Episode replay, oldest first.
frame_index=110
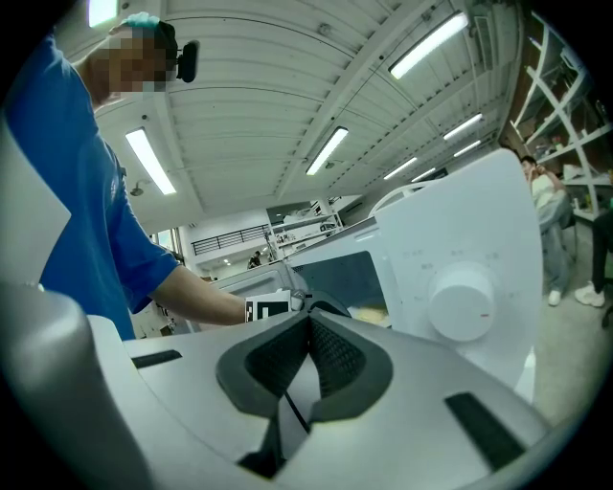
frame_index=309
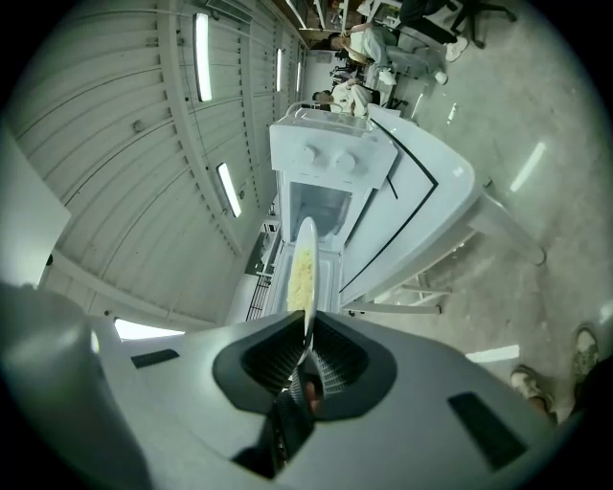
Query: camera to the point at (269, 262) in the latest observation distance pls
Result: 341 centimetres
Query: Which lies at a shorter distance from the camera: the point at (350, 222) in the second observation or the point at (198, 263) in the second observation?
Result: the point at (350, 222) in the second observation
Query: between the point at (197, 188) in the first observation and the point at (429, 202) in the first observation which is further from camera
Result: the point at (197, 188) in the first observation
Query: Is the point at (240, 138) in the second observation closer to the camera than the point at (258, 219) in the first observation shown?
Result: yes
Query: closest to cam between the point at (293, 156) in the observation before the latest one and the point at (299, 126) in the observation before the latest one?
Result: the point at (299, 126) in the observation before the latest one
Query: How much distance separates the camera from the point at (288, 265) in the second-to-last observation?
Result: 40 centimetres
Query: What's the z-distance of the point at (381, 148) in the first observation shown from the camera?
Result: 279 centimetres
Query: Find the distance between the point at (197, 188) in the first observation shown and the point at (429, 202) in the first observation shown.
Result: 325 centimetres
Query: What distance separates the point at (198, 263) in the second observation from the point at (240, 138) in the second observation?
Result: 280 centimetres
